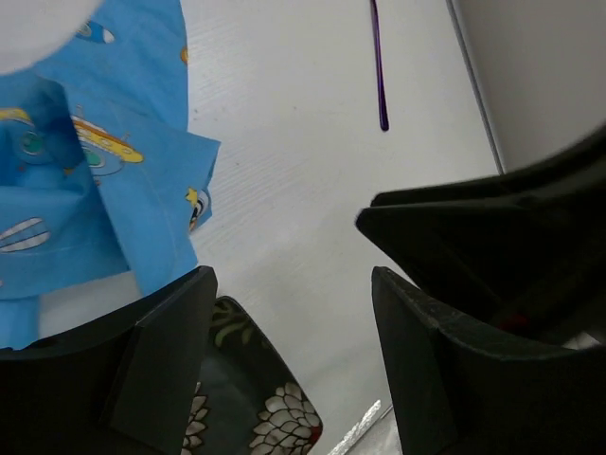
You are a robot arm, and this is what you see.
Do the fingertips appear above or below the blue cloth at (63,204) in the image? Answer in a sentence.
The fingertips appear below the blue cloth at (63,204) in the image.
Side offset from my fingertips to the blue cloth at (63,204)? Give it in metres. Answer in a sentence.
The lateral offset of the blue cloth at (63,204) from the gripper fingertips is 0.124 metres left.
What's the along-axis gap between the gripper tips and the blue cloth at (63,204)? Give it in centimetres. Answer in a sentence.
Looking down the gripper's axis, the fingertips are behind the blue cloth at (63,204) by 5.5 centimetres.
